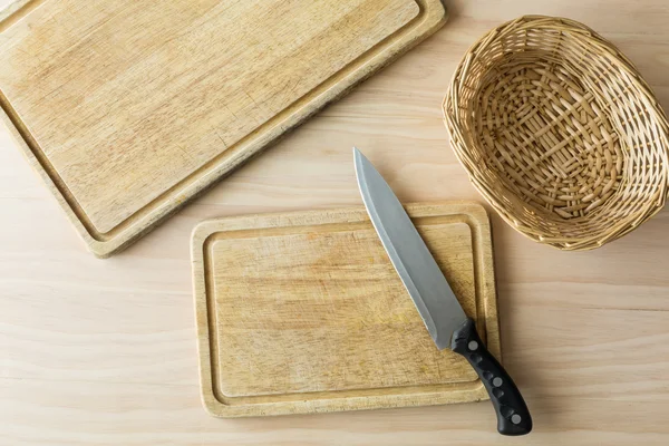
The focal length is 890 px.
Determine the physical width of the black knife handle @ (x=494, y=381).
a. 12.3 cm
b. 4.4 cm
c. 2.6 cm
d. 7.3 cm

c

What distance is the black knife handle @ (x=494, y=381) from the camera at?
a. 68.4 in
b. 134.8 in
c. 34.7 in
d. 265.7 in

c

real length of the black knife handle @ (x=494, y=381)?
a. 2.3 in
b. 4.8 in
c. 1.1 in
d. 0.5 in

b

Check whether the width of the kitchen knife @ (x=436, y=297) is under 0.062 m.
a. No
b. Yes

b

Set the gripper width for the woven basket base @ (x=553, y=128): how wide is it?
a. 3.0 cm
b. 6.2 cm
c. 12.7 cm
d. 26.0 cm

c

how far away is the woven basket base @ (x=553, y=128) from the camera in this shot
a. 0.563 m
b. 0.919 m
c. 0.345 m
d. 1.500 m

b

